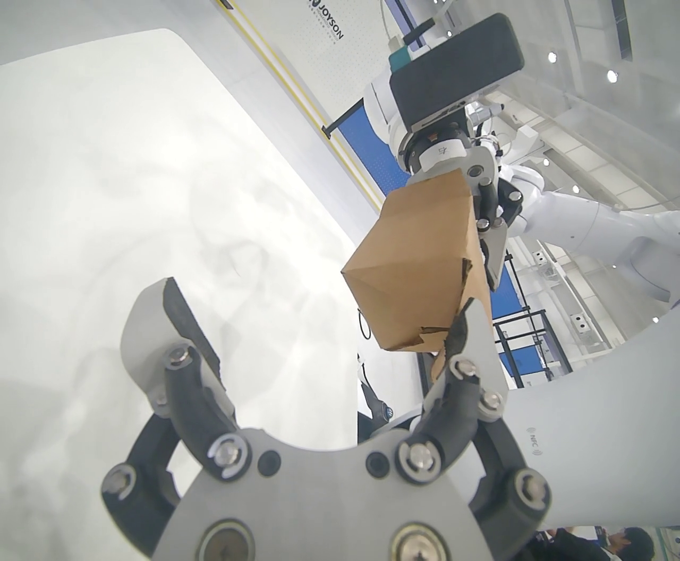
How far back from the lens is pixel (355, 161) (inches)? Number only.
122.7

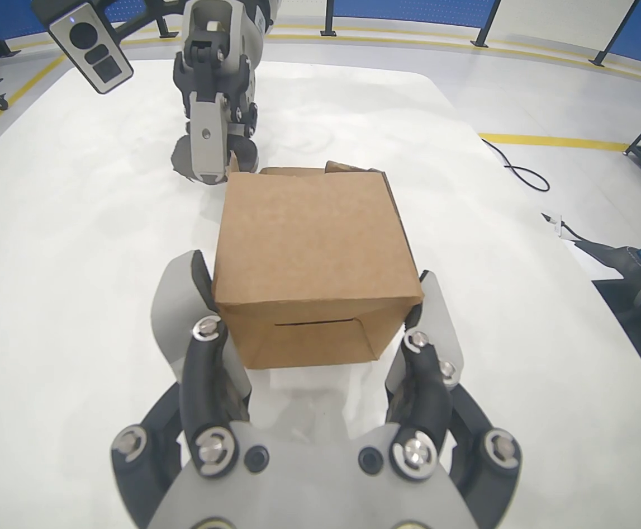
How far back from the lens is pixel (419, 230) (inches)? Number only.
9.5

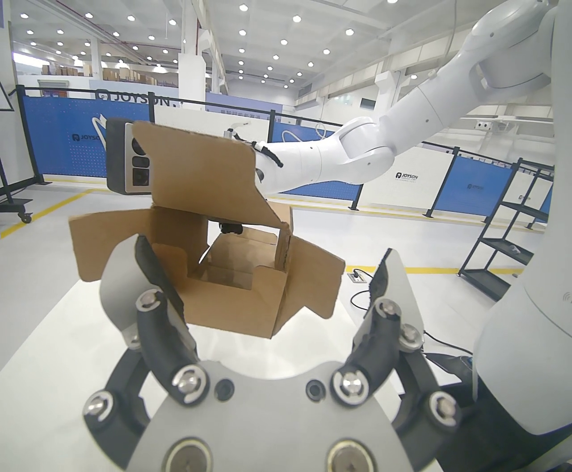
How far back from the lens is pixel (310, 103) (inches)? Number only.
253.3

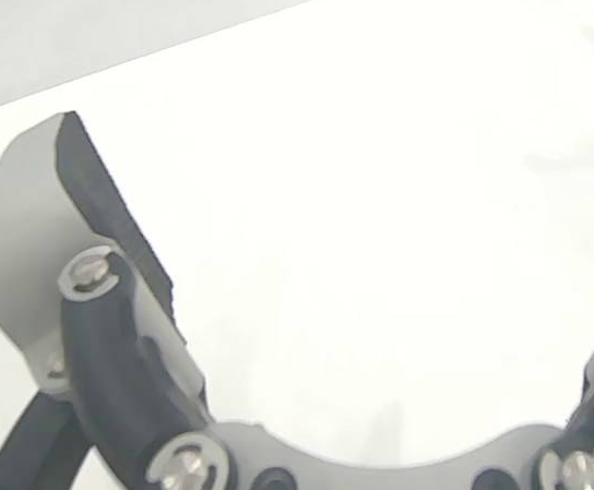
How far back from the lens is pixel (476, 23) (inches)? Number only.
18.9

